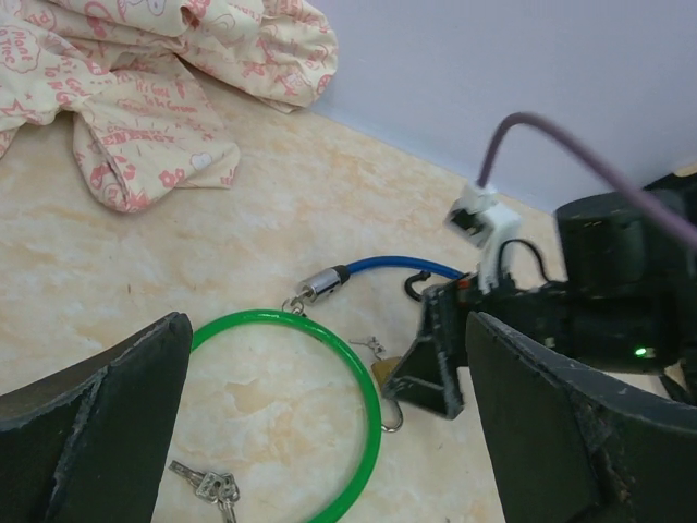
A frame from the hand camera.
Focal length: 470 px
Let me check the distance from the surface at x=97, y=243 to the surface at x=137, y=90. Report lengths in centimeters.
The direct distance between the surface at x=97, y=243 and the surface at x=137, y=90 works out to 19.1 cm.
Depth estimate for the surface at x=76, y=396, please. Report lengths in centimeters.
The surface at x=76, y=396 appears at a camera distance of 7.9 cm.
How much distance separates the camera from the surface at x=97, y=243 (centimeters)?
Seen from the camera, the surface at x=97, y=243 lies at a depth of 39.8 cm.
